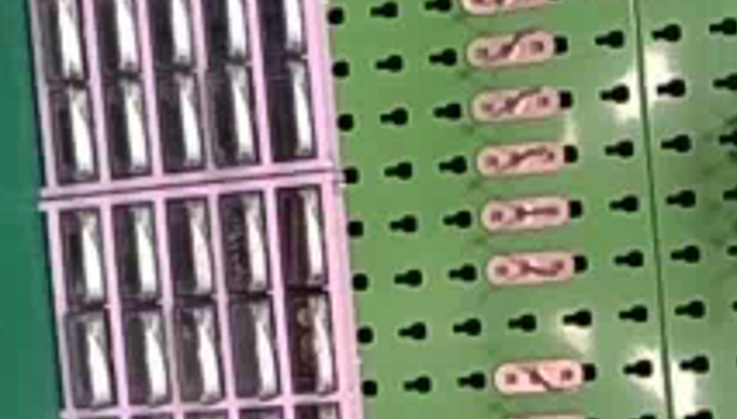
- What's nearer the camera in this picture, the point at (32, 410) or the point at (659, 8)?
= point at (32, 410)
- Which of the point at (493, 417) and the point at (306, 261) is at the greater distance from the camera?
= point at (493, 417)
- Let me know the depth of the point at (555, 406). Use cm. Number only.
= 68.7
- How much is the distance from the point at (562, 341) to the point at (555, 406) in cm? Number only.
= 6.0
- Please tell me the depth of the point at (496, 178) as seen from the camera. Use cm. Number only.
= 69.5
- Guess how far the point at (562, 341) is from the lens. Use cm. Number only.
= 69.0
